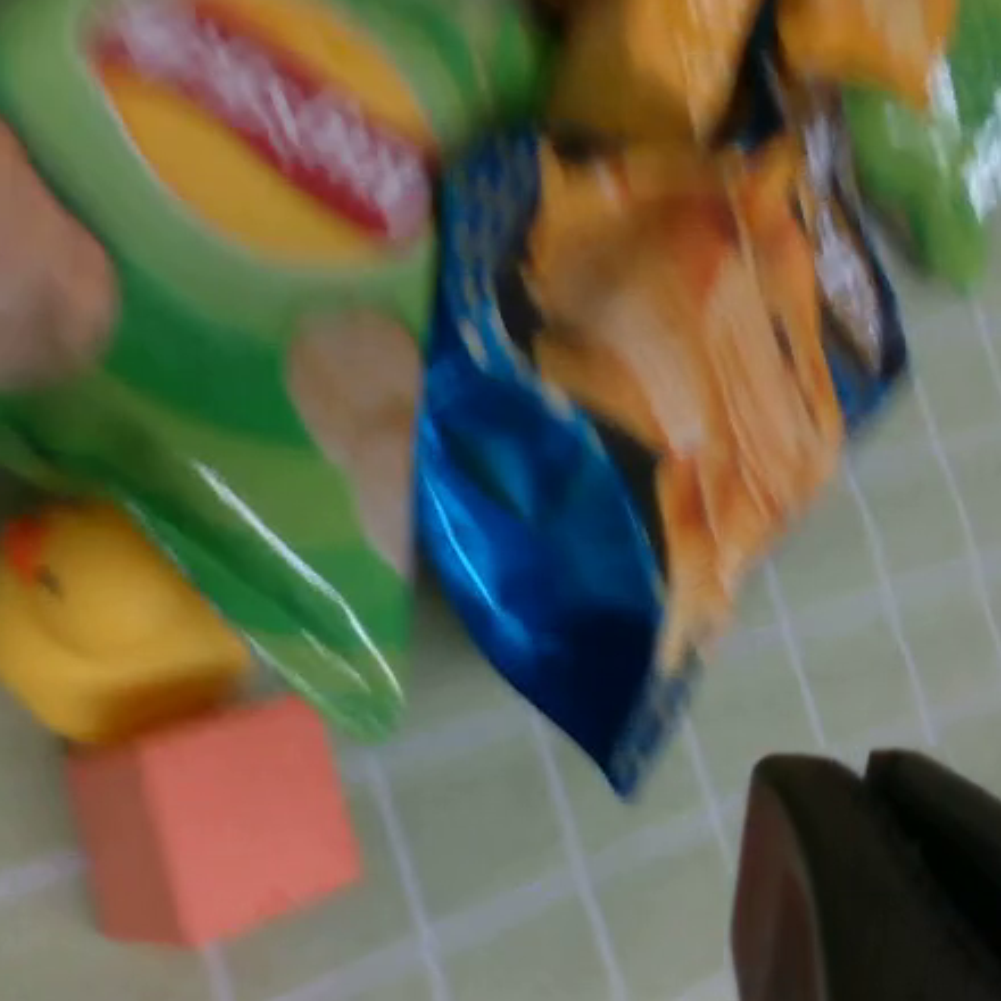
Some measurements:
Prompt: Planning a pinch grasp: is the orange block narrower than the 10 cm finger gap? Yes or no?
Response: Yes

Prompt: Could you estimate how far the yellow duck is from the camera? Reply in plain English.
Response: It's roughly 23.6 cm from the lens.

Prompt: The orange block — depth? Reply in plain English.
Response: Somewhere near 23.7 cm.

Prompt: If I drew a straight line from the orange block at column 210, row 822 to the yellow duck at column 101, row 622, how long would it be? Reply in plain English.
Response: The distance is about 3.9 cm.

